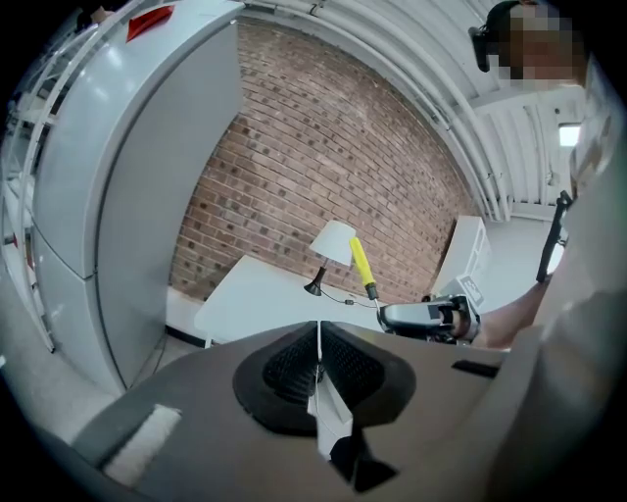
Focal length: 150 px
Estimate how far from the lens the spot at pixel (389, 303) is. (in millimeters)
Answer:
1205
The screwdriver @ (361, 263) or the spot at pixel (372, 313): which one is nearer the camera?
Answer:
screwdriver @ (361, 263)
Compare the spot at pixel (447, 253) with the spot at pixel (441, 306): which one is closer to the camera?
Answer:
spot at pixel (441, 306)
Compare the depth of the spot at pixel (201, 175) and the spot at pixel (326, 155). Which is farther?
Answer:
spot at pixel (326, 155)
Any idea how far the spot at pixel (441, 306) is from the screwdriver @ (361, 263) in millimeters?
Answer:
132
